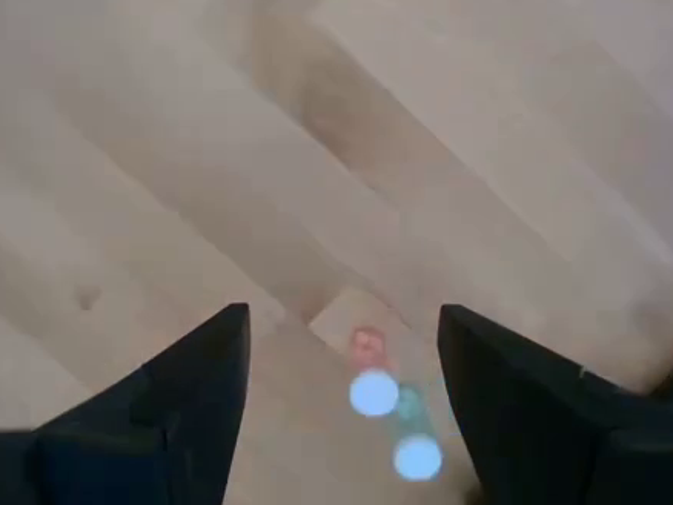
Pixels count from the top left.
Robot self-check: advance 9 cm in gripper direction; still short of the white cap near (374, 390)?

Yes

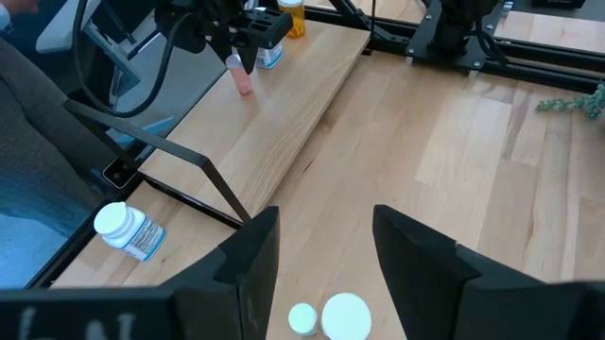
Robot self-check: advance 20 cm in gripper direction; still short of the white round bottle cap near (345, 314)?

No

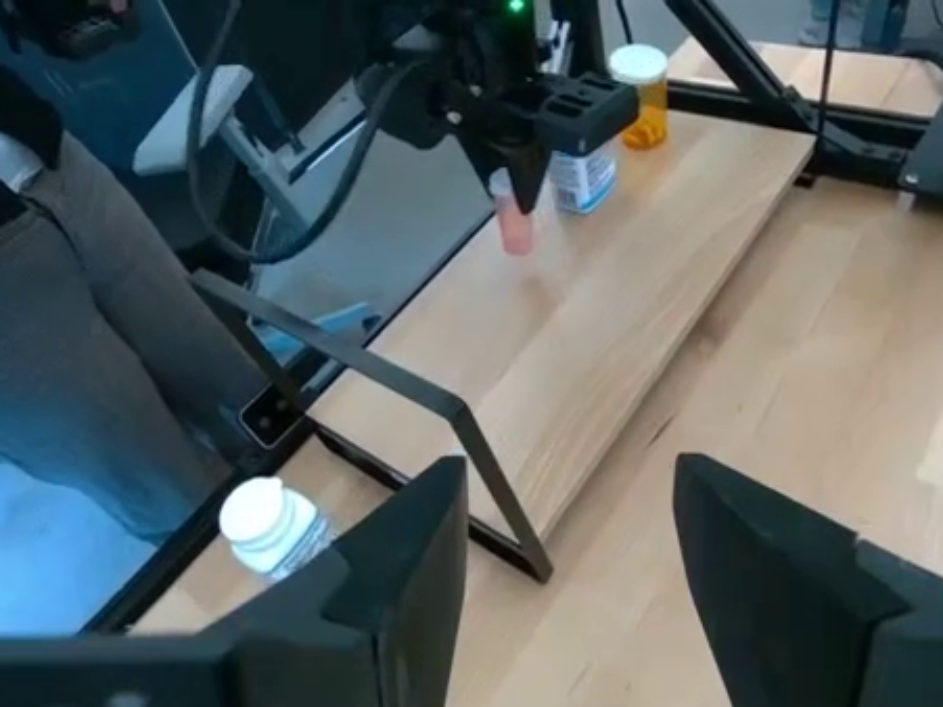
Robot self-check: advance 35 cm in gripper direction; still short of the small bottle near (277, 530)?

No

